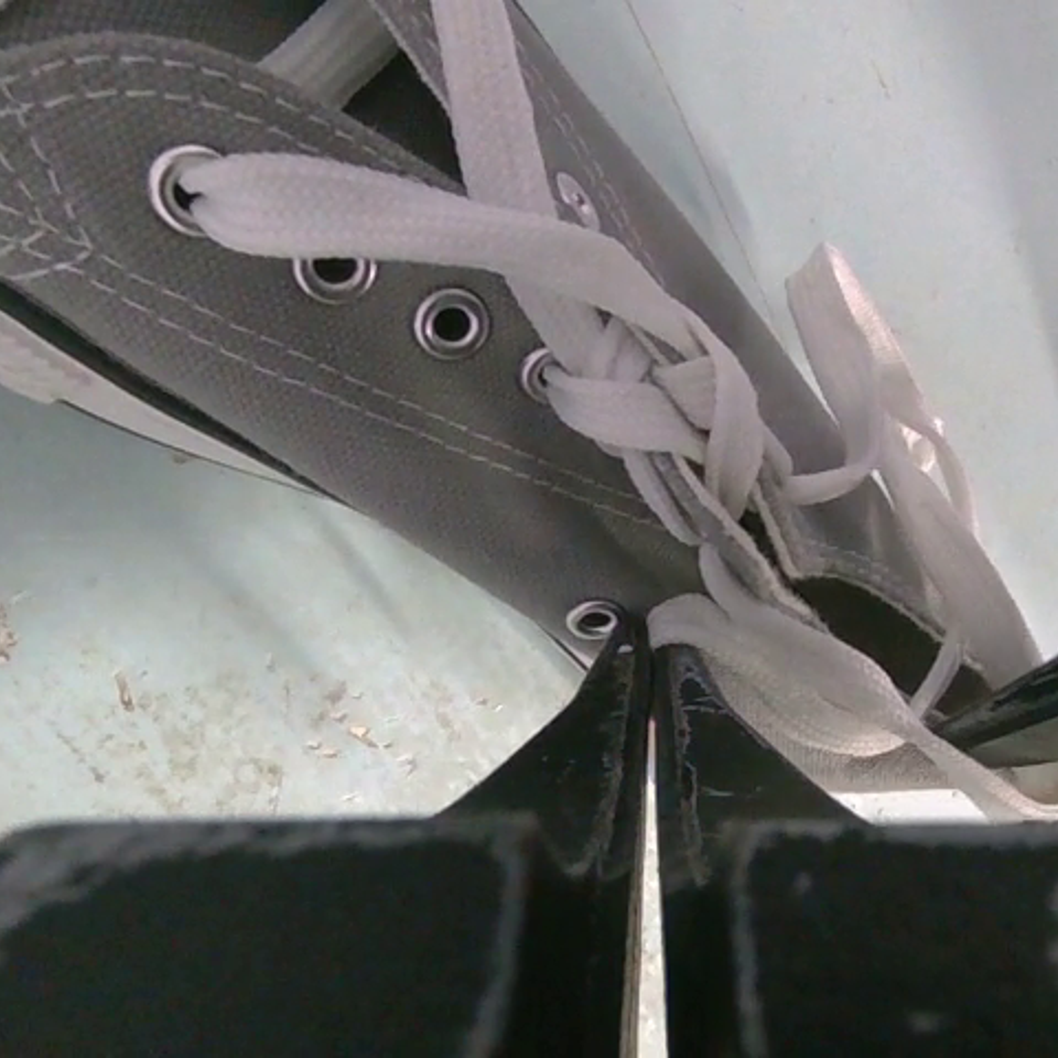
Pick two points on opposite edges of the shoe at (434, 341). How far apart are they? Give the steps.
Actual size ≈ 6.6 cm
Endpoints: (354, 506), (565, 74)
Apparent size = √((565 − 354)² + (506 − 74)²) = 481 px
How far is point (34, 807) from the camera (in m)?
0.136
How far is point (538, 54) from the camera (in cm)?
12.5
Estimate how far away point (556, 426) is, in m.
0.129
